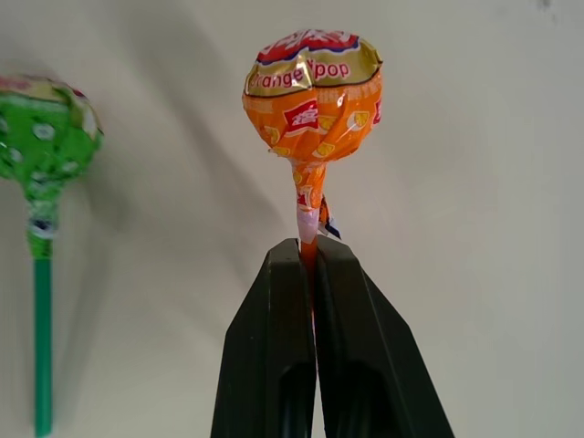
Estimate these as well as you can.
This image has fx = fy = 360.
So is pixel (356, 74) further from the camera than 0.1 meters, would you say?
No
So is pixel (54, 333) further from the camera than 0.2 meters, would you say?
No
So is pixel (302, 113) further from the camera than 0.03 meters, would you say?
Yes
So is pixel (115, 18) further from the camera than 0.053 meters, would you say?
Yes
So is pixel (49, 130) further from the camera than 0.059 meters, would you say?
Yes
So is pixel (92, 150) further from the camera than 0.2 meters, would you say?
No
